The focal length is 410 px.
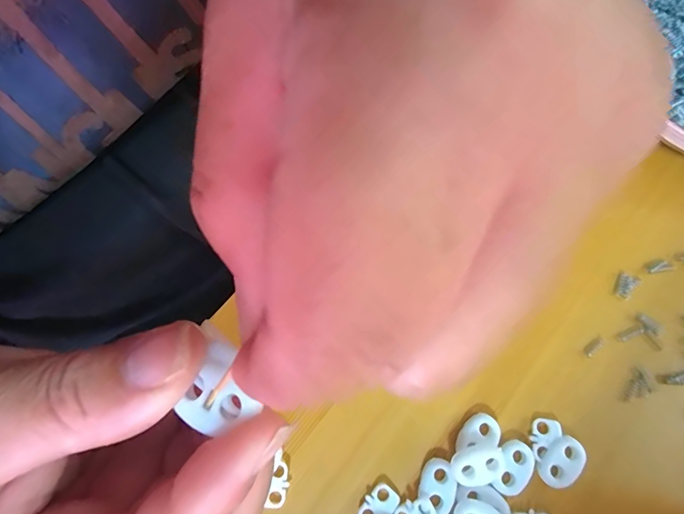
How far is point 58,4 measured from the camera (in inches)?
5.75

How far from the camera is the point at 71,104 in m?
0.166

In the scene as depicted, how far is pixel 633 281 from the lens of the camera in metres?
0.201

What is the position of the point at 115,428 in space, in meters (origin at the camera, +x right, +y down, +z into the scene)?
(-0.048, 0.036, 0.087)

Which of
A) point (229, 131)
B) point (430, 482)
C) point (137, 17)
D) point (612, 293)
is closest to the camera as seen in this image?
point (229, 131)

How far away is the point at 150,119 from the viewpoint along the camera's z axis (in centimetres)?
20.7

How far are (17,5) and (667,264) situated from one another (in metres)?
0.295

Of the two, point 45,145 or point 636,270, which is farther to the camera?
point 636,270

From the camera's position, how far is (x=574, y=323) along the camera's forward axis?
19.7 centimetres

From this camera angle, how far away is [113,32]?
0.155m

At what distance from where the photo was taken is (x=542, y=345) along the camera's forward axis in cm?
19.4

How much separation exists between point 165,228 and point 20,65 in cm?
9.0

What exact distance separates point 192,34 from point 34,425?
152 millimetres

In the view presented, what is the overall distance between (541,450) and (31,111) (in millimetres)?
253

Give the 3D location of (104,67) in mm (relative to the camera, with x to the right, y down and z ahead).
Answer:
(-93, -74, 161)

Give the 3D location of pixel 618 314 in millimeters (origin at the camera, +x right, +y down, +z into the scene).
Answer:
(133, 27, 199)

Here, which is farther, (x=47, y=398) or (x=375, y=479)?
(x=375, y=479)

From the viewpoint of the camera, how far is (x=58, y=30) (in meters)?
0.151

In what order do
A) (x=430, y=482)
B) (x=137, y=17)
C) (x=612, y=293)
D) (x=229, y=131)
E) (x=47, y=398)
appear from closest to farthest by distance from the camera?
(x=229, y=131) → (x=47, y=398) → (x=137, y=17) → (x=430, y=482) → (x=612, y=293)

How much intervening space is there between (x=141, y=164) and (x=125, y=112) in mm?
42

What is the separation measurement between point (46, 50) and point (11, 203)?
0.214 feet

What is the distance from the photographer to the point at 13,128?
0.164 metres

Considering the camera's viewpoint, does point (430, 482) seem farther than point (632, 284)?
No
